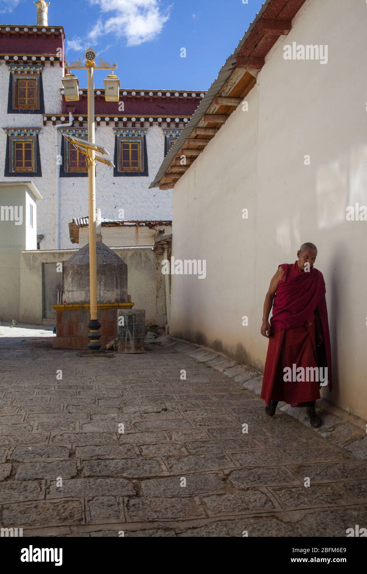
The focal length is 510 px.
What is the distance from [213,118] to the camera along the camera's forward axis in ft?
26.6

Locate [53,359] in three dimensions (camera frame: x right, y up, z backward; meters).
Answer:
(-2.22, -1.23, -8.68)

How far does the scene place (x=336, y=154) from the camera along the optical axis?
4270mm

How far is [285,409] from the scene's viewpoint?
15.4 feet

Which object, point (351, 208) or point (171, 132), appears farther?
point (171, 132)

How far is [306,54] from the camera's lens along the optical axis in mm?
4988

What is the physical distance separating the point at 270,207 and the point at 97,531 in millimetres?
4379

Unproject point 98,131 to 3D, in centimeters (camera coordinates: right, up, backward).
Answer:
(-421, 767, -2505)

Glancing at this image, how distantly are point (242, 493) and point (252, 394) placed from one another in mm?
2700

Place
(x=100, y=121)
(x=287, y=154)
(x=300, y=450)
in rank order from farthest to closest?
(x=100, y=121)
(x=287, y=154)
(x=300, y=450)

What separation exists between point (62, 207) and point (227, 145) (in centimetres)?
1819

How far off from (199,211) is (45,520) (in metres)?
8.26

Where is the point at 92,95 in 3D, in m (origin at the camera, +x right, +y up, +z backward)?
(-1.69, 3.56, -9.41)

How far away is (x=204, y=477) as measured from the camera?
3.04m

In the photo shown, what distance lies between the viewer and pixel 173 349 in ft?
35.9

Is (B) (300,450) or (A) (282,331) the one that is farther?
(A) (282,331)

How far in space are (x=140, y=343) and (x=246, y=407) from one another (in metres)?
5.34

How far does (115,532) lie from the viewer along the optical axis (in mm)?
2361

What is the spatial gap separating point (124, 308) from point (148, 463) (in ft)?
26.9

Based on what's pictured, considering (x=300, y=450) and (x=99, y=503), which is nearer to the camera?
(x=99, y=503)

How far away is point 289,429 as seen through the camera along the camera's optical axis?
4090 mm

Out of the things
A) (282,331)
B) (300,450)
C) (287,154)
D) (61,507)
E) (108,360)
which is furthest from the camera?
(108,360)

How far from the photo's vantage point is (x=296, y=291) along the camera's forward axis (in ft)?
13.8
